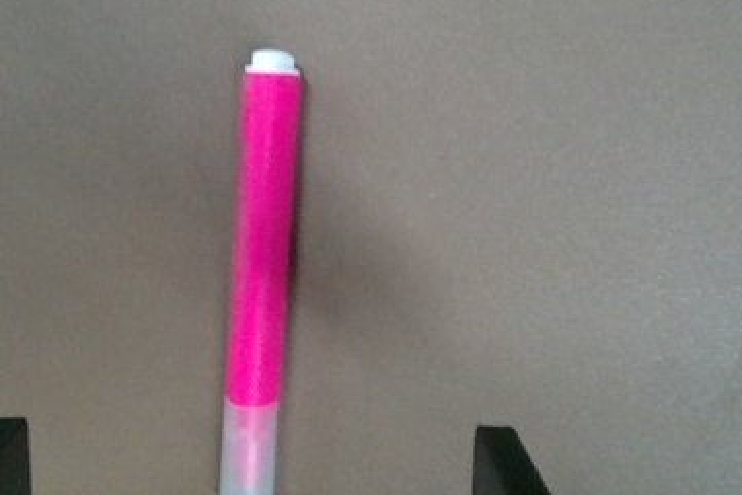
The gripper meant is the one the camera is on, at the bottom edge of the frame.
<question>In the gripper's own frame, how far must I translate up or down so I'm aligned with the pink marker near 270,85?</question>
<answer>Up: 8.2 centimetres.</answer>
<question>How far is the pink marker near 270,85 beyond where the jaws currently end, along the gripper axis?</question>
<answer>Approx. 5.5 centimetres.</answer>
